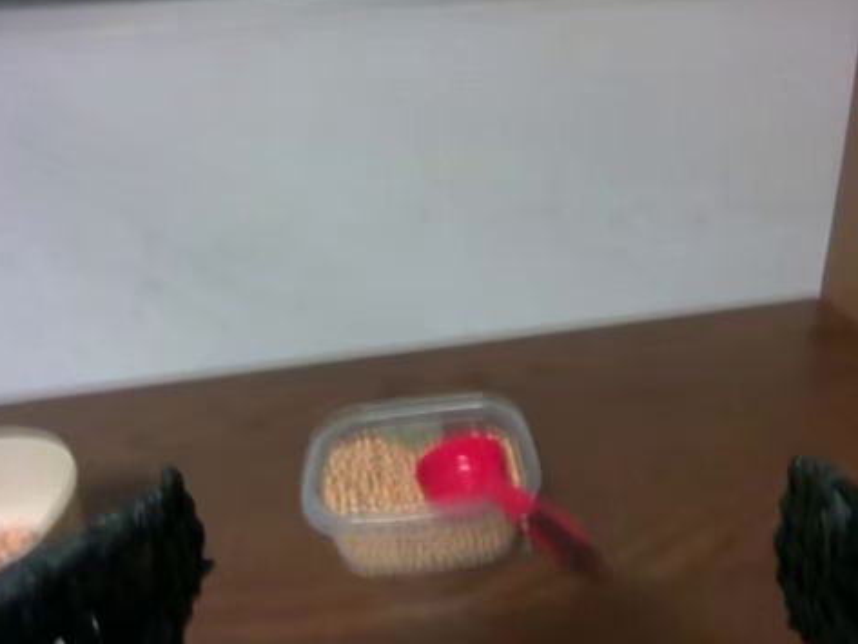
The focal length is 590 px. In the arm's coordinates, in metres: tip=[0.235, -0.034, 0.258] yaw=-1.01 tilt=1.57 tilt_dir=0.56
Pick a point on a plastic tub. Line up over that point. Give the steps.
Plastic tub: at (399, 537)
Where the gripper would land: below the image
Error right in the image ~ -0.065 m
Error up in the image ~ 0.206 m
Image right, in the arm's axes = (cos(yaw), sin(yaw)) = (cos(-1.01), sin(-1.01)) = (0.532, -0.847)
Image up, in the arm's axes = (-sin(yaw), cos(yaw)) = (0.847, 0.532)
Move = error right * image right + error up * image up = -0.065 * (0.532, -0.847) + 0.206 * (0.847, 0.532) = (0.140, 0.165) m
Target = tip + move = (0.235, -0.034) + (0.140, 0.165) = (0.375, 0.131) m
Length of the move = sqrt(0.140**2 + 0.165**2) = 0.216 m
Lined up before the move (within 0.02 m)? 0.216 >= 0.02, so no
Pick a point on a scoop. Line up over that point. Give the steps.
Scoop: at (465, 478)
Where the gripper would land: below the image
Error right in the image ~ -0.024 m
Error up in the image ~ 0.246 m
Image right, in the arm's axes = (cos(yaw), sin(yaw)) = (cos(-1.01), sin(-1.01)) = (0.532, -0.847)
Image up, in the arm's axes = (-sin(yaw), cos(yaw)) = (0.847, 0.532)
Move = error right * image right + error up * image up = -0.024 * (0.532, -0.847) + 0.246 * (0.847, 0.532) = (0.196, 0.151) m
Target = tip + move = (0.235, -0.034) + (0.196, 0.151) = (0.431, 0.117) m
Length of the move = sqrt(0.196**2 + 0.151**2) = 0.247 m
Lined up before the move (within 0.02 m)? 0.247 >= 0.02, so no
